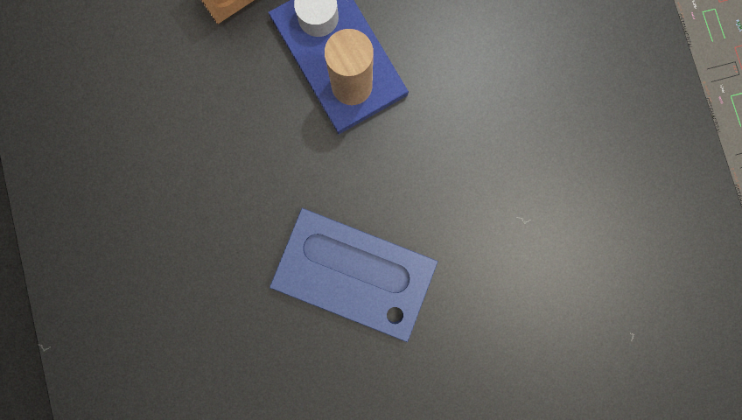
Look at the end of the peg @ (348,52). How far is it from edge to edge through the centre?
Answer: 2.9 cm.
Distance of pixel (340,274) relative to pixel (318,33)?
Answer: 16.9 cm.
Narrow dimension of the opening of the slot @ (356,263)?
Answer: 2.0 cm.
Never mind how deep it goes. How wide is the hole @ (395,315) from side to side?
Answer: 1.1 cm.
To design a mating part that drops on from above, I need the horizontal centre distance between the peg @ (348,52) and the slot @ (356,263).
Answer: 12.5 cm.
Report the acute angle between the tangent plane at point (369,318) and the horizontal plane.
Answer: 0 degrees.
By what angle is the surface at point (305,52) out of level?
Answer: 0 degrees.
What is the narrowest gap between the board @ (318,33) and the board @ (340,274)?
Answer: 5.9 cm.
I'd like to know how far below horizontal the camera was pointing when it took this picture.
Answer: 85 degrees.
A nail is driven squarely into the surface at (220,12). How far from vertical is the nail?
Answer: 90 degrees.
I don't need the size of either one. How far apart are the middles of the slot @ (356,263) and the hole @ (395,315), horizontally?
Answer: 4.4 cm.
